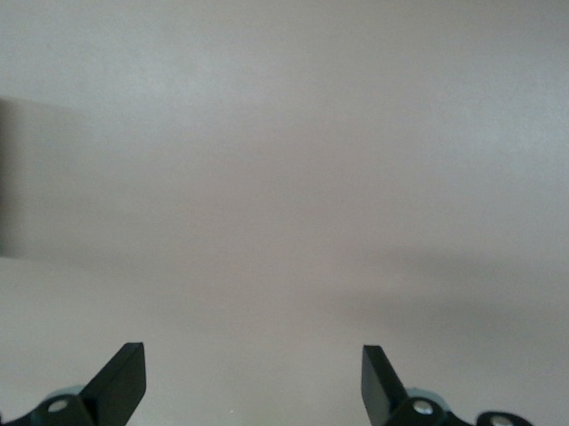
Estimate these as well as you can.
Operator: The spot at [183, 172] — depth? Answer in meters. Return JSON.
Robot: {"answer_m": 0.552}
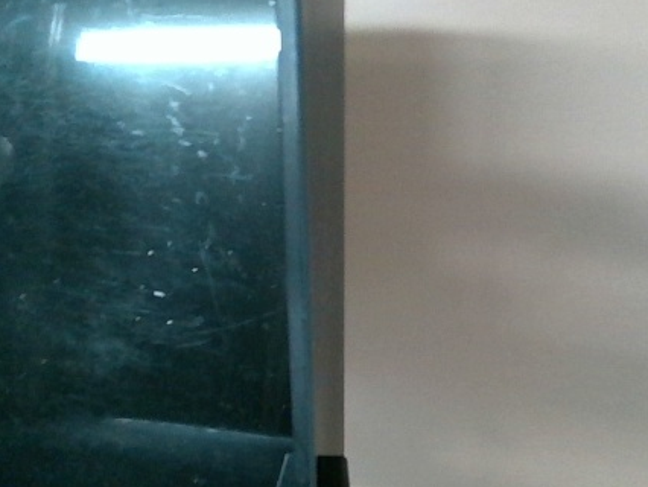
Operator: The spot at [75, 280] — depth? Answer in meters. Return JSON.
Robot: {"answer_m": 0.230}
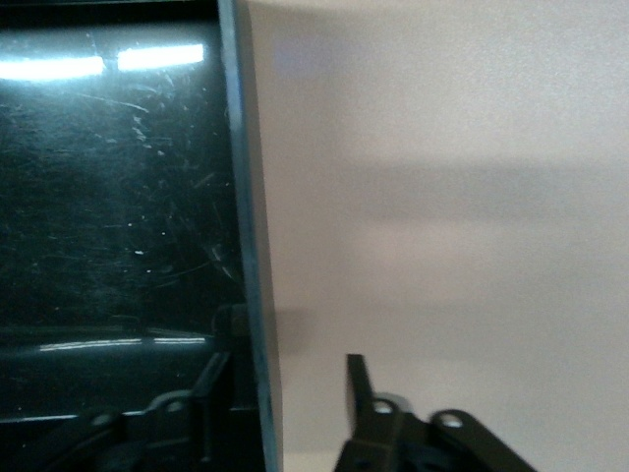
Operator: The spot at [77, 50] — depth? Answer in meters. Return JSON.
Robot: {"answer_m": 0.157}
